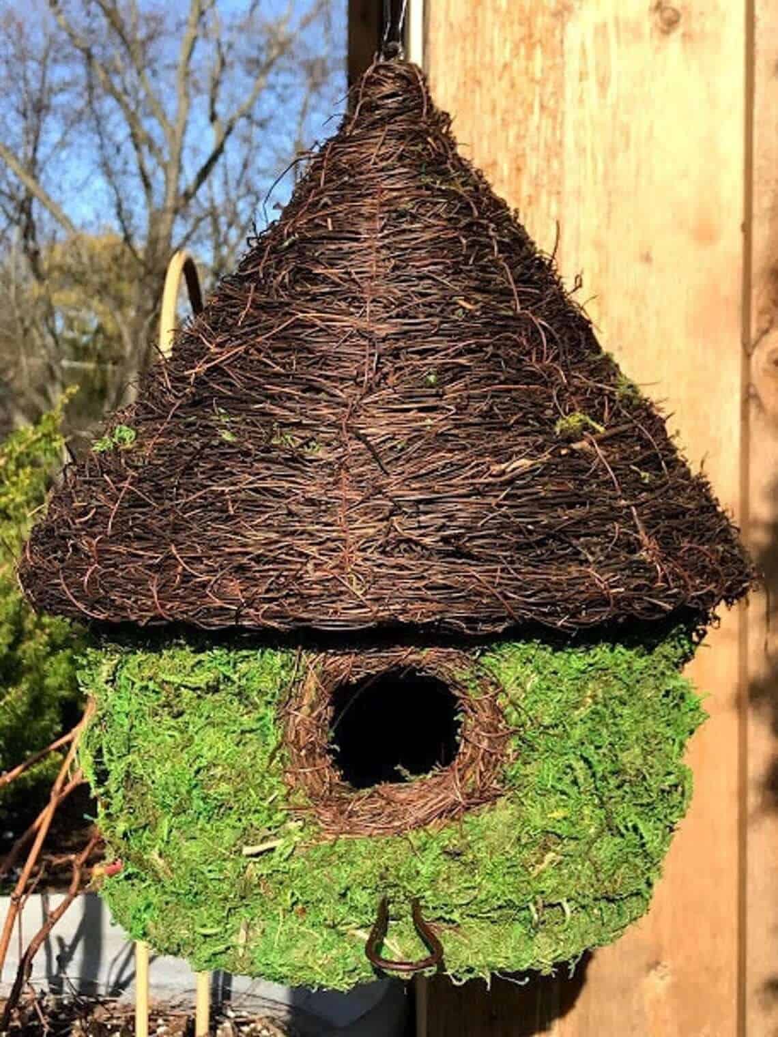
Checking: how far is the woven twig roof at (384, 430) from my camera right now (inches)? Round it. 18 inches
